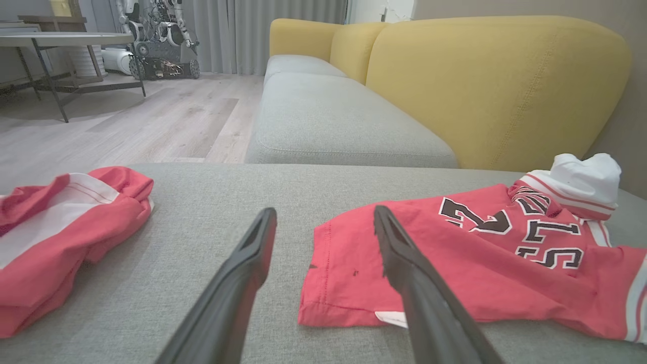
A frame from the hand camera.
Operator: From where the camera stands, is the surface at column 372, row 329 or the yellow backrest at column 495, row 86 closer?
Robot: the surface at column 372, row 329
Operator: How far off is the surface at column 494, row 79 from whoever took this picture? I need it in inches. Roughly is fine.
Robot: approximately 24 in
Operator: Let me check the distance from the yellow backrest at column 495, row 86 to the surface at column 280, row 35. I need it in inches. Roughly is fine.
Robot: approximately 98 in
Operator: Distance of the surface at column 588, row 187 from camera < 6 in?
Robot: no
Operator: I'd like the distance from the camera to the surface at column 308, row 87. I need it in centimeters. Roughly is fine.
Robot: approximately 105 cm
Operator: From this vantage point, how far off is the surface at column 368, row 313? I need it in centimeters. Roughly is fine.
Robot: approximately 19 cm
